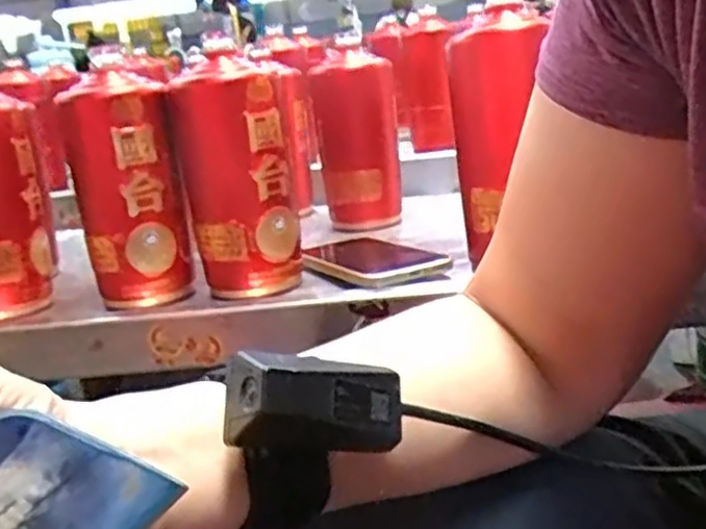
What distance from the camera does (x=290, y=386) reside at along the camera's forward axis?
254mm

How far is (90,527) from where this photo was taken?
0.752ft

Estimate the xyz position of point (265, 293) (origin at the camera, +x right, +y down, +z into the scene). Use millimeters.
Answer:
(-67, 22, 570)

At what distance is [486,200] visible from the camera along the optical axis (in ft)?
1.66

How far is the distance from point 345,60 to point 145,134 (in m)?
0.27

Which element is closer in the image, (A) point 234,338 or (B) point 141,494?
(B) point 141,494

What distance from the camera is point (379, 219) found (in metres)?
0.77

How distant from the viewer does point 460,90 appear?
0.52 metres

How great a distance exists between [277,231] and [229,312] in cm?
7.3

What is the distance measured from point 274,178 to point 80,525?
357 millimetres

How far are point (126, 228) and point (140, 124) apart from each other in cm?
7.8

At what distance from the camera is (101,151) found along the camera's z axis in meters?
0.55

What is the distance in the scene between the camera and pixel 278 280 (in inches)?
22.57

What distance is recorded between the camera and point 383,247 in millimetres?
689

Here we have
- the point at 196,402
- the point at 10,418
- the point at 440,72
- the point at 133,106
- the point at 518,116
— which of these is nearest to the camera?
the point at 10,418

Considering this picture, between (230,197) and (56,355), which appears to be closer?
(56,355)

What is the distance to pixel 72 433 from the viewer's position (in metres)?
0.23

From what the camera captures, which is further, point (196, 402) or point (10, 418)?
point (196, 402)

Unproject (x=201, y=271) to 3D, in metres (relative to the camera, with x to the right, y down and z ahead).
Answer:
(-0.123, 0.005, 0.602)

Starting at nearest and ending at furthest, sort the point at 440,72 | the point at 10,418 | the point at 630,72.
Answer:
1. the point at 10,418
2. the point at 630,72
3. the point at 440,72

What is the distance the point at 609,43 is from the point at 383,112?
48.1 cm

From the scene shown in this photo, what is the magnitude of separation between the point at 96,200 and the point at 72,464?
364 millimetres

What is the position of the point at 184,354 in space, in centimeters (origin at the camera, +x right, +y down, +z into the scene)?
(-12.0, 6.4, 53.1)
